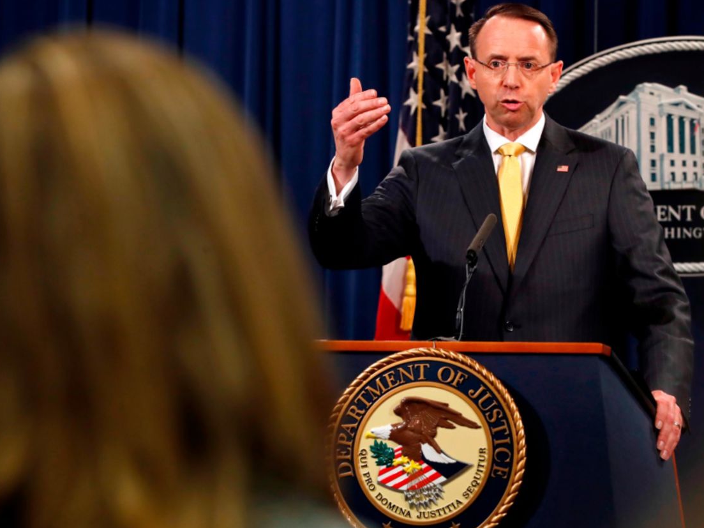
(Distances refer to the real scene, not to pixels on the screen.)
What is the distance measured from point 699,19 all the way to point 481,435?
19.2ft

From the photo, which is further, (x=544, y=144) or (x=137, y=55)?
(x=544, y=144)

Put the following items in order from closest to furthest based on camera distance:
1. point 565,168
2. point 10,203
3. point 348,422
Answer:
point 10,203 < point 348,422 < point 565,168

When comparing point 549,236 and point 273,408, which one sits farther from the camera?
point 549,236

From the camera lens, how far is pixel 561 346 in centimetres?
408

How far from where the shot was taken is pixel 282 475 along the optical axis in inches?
50.1

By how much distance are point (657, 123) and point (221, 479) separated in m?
7.89

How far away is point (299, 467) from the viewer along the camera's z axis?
1283 millimetres

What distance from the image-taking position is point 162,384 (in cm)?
120

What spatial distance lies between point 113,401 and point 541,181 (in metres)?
4.60

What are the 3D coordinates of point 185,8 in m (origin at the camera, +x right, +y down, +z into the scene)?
(-0.85, -1.30, 10.94)

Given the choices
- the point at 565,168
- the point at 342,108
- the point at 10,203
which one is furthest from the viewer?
the point at 565,168

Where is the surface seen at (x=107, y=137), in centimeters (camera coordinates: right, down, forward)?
(-14, -7, 121)

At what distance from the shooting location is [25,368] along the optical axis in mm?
1183

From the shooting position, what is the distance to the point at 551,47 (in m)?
6.25

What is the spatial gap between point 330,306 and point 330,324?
0.84ft

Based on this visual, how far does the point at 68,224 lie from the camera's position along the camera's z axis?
120 centimetres

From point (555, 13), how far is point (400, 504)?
19.9 feet

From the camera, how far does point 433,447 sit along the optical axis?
3.98m

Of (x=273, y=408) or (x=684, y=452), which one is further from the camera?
(x=684, y=452)

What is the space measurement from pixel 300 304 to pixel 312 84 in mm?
9265

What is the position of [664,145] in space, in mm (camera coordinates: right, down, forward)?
(1305, -496, 8929)

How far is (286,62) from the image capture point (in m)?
10.6
